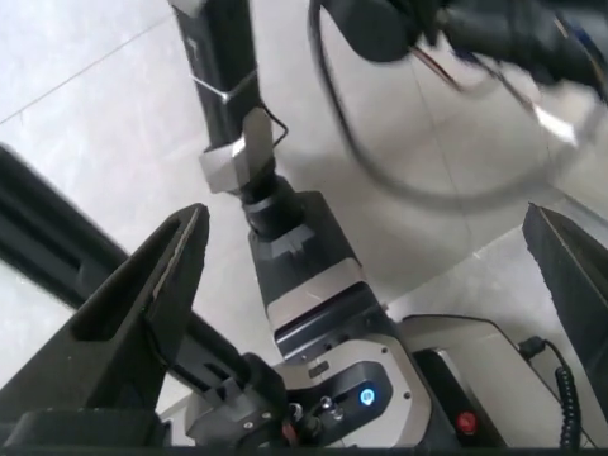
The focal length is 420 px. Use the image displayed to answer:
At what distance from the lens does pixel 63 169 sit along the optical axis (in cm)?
77.1

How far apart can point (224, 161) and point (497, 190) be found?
698 millimetres

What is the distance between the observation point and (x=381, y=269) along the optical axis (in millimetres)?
1052

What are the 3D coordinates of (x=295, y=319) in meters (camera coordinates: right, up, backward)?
(-0.011, -0.135, -0.613)

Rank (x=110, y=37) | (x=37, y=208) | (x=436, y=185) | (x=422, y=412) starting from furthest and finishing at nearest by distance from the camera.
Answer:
(x=436, y=185)
(x=110, y=37)
(x=422, y=412)
(x=37, y=208)

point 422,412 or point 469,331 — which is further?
point 469,331

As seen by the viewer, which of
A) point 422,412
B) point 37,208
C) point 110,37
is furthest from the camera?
point 110,37

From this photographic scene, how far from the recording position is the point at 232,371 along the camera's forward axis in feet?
1.248

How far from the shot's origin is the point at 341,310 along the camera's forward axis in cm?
59.1

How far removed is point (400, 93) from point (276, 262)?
16.05 inches

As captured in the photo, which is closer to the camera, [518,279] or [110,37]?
[110,37]

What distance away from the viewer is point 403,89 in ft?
2.602

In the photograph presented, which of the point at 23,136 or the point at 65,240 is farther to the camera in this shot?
the point at 23,136

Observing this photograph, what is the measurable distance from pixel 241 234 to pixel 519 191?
68.2 centimetres

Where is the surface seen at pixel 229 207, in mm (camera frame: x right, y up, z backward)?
(-151, 43, -875)

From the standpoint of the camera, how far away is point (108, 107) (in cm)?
72.6

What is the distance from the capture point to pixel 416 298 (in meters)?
1.127

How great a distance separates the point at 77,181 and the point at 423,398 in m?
0.694

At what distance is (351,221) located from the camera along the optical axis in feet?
3.120

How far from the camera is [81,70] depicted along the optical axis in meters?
0.690

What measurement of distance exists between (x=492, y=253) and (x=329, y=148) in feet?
1.795

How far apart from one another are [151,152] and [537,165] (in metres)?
0.857

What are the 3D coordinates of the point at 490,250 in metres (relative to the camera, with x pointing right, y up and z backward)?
(0.499, -0.059, -1.071)
